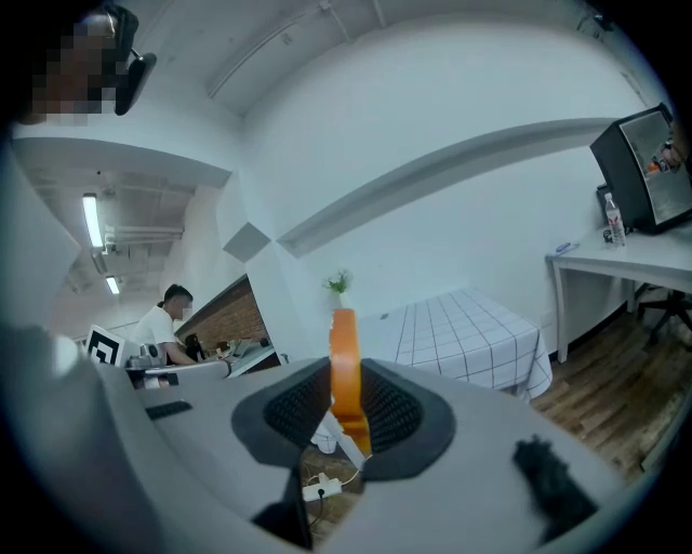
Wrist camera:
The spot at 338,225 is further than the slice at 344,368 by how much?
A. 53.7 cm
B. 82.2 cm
B
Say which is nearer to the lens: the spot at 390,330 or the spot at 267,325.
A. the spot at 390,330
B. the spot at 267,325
A
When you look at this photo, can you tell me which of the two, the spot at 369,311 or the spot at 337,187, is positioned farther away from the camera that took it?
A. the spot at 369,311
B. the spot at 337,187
A
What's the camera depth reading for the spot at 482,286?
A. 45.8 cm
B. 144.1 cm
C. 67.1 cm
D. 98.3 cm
C
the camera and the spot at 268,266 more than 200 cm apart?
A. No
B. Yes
A
